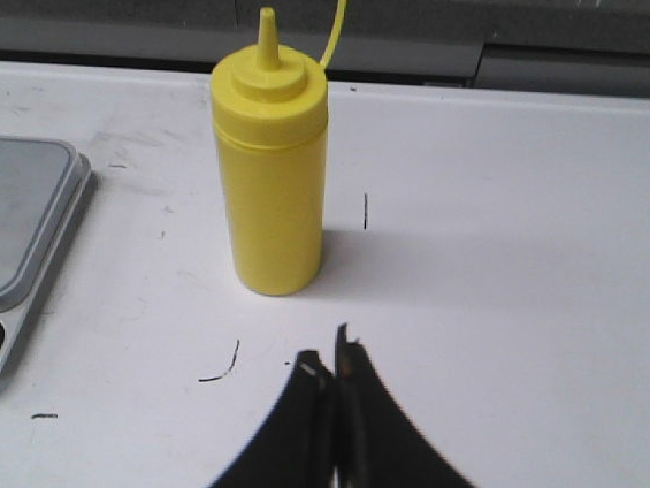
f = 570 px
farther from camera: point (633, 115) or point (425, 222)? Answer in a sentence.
When point (633, 115) and point (425, 222) are compared by camera distance, the farther is point (633, 115).
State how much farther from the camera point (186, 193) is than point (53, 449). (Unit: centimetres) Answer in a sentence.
The depth of point (186, 193) exceeds that of point (53, 449) by 12.5cm.
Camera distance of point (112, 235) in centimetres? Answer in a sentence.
From the viewpoint of this photo, point (112, 235) is 42.2cm away.
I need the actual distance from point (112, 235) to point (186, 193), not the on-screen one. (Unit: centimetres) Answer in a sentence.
Taking depth into account, point (112, 235) and point (186, 193) are 6.6cm apart.
